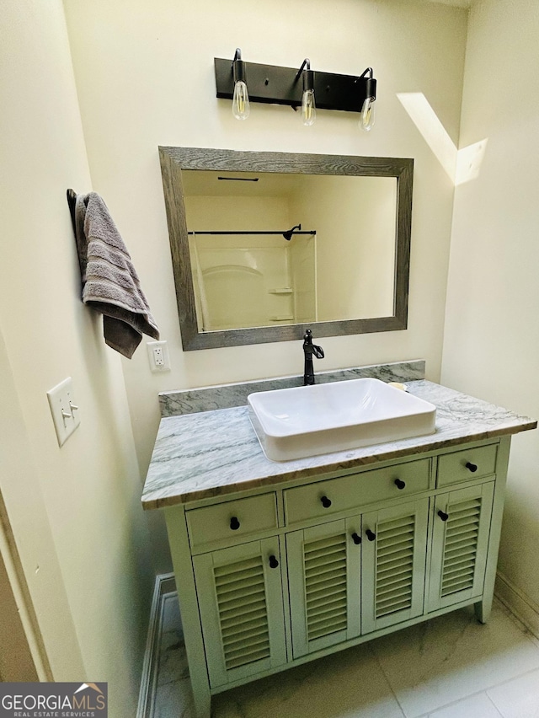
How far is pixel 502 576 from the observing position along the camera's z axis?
4.31 ft

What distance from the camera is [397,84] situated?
1.21 meters

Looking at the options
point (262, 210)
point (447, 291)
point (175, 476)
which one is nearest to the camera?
point (175, 476)

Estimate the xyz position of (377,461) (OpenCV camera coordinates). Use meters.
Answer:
(0.31, 0.29, 0.84)

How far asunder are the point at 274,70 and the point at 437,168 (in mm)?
793

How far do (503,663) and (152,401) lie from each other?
1.61 m

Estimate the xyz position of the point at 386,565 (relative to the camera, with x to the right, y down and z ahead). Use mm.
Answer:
(393, 694, 1004)

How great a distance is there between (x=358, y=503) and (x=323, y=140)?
1.35 meters

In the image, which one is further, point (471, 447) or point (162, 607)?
point (162, 607)

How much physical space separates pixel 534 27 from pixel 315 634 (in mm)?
2151

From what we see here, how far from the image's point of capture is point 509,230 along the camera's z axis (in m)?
1.15

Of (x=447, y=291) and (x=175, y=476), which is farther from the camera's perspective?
(x=447, y=291)

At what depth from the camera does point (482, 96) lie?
1187 mm

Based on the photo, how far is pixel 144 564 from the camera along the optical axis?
1215 millimetres

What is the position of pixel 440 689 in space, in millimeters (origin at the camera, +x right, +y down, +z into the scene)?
(579, 1117, 1008)

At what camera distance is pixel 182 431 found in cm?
106

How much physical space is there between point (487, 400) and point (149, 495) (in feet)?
4.57

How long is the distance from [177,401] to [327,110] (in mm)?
1292

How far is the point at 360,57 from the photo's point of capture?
1163 millimetres

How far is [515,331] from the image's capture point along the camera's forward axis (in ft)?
3.82

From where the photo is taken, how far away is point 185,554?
801mm

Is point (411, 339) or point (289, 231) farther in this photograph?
point (411, 339)

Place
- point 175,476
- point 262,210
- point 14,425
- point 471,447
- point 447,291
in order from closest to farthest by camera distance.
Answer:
point 14,425
point 175,476
point 471,447
point 262,210
point 447,291
